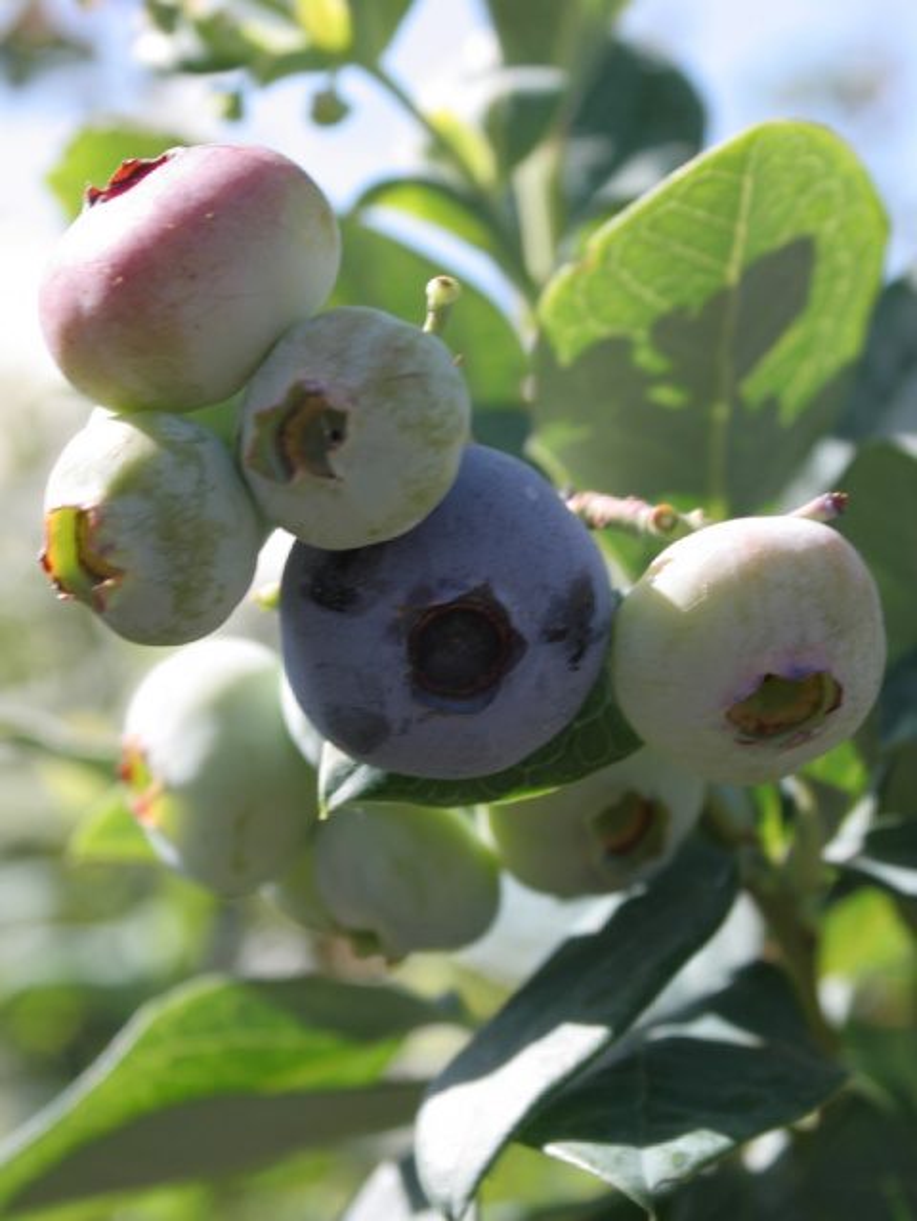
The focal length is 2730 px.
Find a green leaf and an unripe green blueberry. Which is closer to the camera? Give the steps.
Green leaf: pixel (713, 325), depth ~ 16.5 cm
Unripe green blueberry: pixel (188, 274), depth ~ 12.3 cm
Comparison: 12.3 < 16.5
Closer: unripe green blueberry
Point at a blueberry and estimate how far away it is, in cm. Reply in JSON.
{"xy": [453, 629], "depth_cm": 12.6}
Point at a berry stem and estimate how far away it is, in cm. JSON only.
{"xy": [633, 514], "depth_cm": 13.5}
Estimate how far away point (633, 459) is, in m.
0.172
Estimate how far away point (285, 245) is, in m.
0.125
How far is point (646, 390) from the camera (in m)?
0.169
